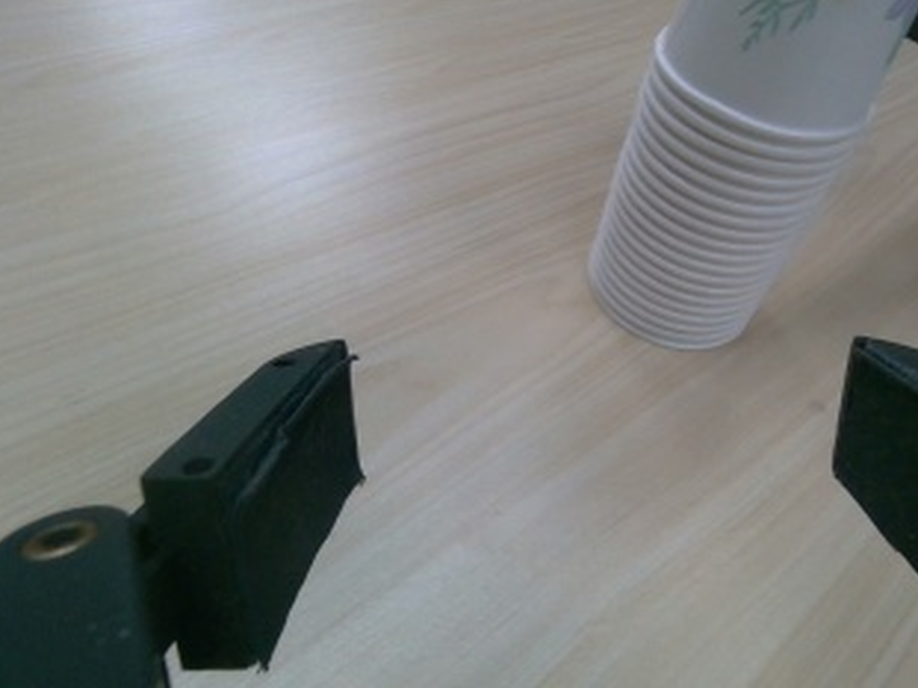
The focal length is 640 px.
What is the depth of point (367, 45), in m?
0.38
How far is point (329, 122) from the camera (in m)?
0.32
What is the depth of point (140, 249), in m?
0.25
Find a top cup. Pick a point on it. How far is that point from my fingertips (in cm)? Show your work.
Where the fingertips would meet: at (589, 376), depth ≈ 11.4 cm
Top cup: at (780, 45), depth ≈ 16.9 cm
Forward = object depth - fingertip depth = 16.9 - 11.4 = 5.5 cm
Right of the fingertips ≈ 5.6 cm
Down from the fingertips ≈ -8.4 cm
Straight-line distance = √(forward² + right² + down²) = √(5.5² + 5.6² + (-8.4)²) = 11.5 cm
